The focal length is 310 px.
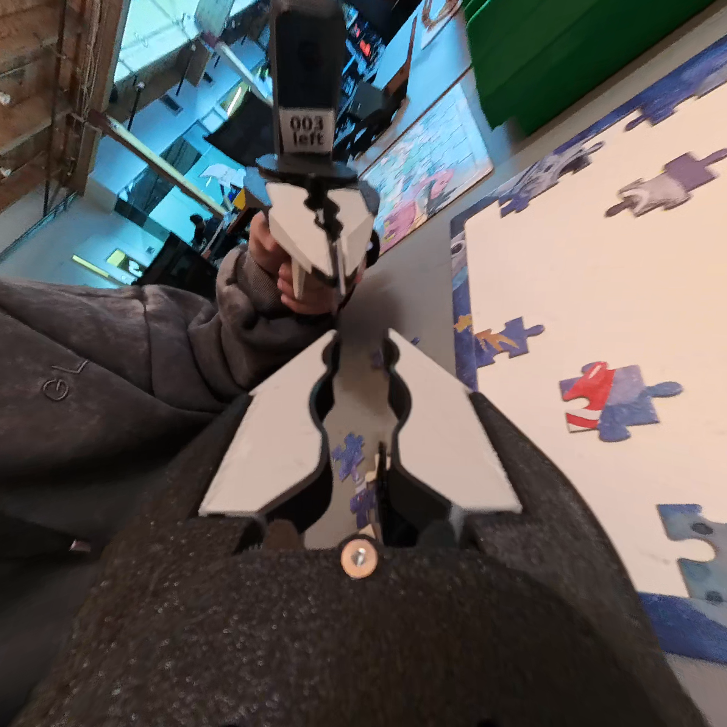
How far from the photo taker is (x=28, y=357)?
29.1cm

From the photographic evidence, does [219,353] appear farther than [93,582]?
Yes

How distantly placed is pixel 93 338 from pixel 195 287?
1.79 meters

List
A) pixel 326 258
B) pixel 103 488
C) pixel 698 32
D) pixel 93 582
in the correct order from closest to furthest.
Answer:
pixel 326 258 → pixel 698 32 → pixel 93 582 → pixel 103 488

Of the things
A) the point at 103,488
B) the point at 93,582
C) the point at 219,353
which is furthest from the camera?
the point at 219,353

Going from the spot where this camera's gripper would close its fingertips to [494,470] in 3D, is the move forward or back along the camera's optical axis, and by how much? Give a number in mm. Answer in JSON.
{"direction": "back", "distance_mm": 82}

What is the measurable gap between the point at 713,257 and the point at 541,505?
0.521 feet

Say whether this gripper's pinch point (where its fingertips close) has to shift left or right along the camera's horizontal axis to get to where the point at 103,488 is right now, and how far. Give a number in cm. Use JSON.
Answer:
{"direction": "left", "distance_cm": 26.1}

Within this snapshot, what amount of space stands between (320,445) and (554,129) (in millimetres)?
330

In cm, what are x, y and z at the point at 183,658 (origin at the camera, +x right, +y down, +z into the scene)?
(-2.4, 4.0, 4.1)

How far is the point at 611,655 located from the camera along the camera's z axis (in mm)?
41

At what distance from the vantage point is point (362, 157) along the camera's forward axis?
670 mm

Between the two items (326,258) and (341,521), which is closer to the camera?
(326,258)

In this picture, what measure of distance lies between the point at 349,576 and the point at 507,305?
19.5 cm

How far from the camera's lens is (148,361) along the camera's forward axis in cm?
36.6

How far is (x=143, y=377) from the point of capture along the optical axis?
358 millimetres

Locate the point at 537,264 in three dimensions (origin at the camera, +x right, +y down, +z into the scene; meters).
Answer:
(0.115, -0.065, 0.201)

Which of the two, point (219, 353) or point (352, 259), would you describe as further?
point (219, 353)

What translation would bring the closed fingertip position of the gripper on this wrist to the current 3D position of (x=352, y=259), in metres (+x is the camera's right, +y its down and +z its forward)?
(-0.005, -0.037, 0.003)

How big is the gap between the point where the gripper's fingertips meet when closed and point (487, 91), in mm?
250

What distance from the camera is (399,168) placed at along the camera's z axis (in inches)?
18.72

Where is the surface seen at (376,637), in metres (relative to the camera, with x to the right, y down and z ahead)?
(0.002, 0.039, 0.043)

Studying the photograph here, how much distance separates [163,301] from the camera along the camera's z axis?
0.42 meters

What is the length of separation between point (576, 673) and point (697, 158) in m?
0.24

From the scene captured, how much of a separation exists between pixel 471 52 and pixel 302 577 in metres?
0.34

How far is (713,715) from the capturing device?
84 millimetres

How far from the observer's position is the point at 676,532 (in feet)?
0.34
